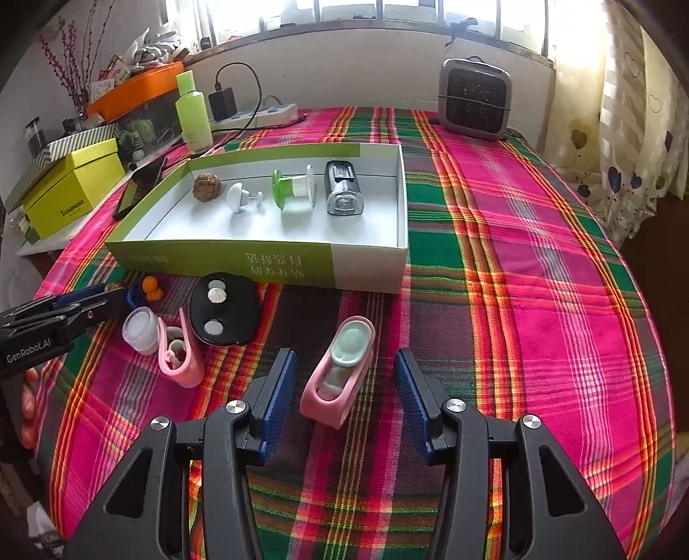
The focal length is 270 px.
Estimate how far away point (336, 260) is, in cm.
13.6
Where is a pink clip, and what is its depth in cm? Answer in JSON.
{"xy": [328, 411], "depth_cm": 9.7}
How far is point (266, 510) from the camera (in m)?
0.083
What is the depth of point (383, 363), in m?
0.127
